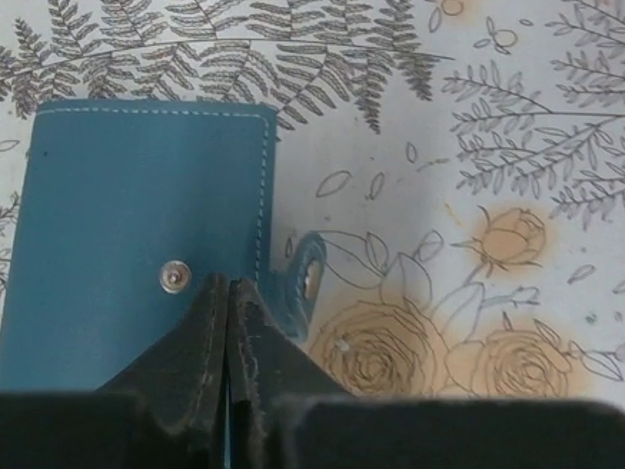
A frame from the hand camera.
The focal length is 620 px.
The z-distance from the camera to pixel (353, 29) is 204 mm.
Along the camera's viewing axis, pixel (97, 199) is 169 mm out.
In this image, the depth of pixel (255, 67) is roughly 201 mm.
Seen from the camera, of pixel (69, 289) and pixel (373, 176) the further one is pixel (373, 176).
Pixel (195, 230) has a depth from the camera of 169 mm.
